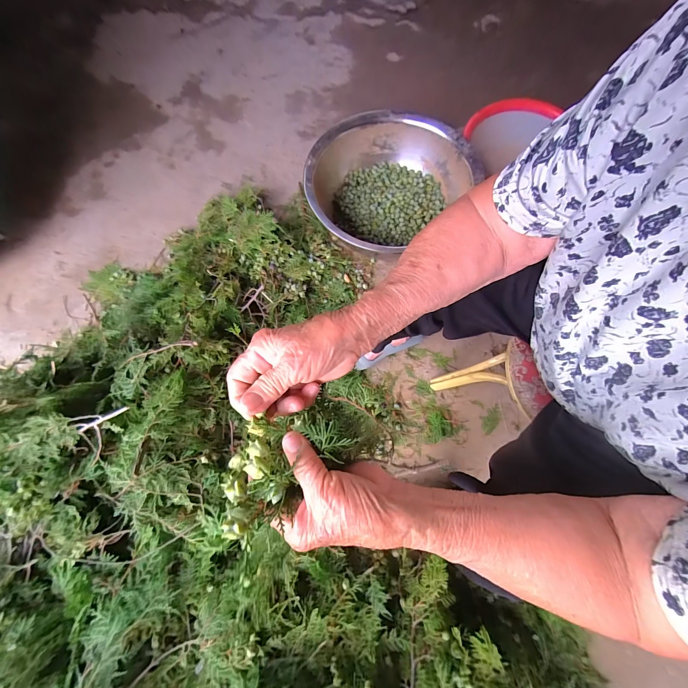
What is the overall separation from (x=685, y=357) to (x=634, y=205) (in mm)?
117

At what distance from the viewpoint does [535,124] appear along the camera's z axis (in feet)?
2.91

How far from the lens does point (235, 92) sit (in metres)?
1.05

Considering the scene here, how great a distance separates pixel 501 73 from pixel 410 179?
0.68 m

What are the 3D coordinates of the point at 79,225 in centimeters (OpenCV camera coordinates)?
(-83.1, -37.2, 92.5)

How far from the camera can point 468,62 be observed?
1.11 m

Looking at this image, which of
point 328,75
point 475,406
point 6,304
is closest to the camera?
point 475,406

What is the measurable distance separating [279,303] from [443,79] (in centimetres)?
111.9

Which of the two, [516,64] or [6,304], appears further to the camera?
[516,64]

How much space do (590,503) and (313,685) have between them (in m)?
0.53

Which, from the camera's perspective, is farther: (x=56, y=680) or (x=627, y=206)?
(x=56, y=680)

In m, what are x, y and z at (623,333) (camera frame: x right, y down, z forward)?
(0.233, -0.009, 0.245)

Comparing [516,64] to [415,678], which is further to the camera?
[516,64]

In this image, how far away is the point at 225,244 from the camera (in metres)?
0.80

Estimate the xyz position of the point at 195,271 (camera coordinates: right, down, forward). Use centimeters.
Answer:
(-37.1, -18.0, 73.5)

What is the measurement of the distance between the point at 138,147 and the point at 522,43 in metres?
1.45

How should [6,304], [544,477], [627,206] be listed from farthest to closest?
[6,304], [544,477], [627,206]

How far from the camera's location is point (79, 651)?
17.75 inches

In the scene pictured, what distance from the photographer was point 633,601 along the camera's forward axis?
0.21 m

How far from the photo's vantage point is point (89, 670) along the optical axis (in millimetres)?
423

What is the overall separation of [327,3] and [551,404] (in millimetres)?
1613

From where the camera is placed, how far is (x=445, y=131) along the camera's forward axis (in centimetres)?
79.5

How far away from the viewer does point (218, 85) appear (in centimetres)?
106.2
